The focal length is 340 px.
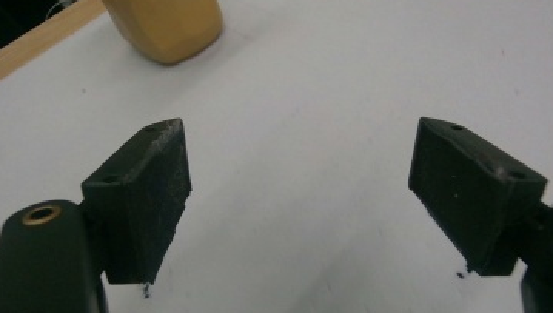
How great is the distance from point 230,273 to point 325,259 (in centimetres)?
4.5

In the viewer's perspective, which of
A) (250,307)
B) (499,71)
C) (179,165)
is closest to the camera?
(179,165)

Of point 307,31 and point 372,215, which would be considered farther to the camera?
point 307,31

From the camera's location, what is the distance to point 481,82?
189mm

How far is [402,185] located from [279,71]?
11.2cm

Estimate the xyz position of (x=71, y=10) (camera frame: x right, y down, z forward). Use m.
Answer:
(-0.224, -0.160, 0.371)

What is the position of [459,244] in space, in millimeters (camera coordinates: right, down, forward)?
(49, 24, 88)

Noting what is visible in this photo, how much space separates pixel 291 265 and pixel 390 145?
82mm

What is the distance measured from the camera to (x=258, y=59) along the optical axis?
0.237 meters

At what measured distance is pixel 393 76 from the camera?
204 millimetres

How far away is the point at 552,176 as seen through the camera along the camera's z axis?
15.2 cm

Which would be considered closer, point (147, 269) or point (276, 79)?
point (147, 269)

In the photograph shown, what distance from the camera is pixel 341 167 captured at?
0.578ft

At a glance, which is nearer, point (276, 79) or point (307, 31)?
point (276, 79)

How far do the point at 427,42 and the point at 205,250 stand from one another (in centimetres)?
18.5

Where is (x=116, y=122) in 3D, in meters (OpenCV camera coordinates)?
(-0.108, -0.023, 0.229)

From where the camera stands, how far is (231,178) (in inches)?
7.31

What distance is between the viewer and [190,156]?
7.87 inches

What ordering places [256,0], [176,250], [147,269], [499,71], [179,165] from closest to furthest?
[147,269], [179,165], [176,250], [499,71], [256,0]

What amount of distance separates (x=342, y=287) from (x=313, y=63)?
143mm

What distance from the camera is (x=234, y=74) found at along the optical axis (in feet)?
0.763

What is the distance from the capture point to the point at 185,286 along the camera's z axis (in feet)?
0.514

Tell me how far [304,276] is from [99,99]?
0.196 metres
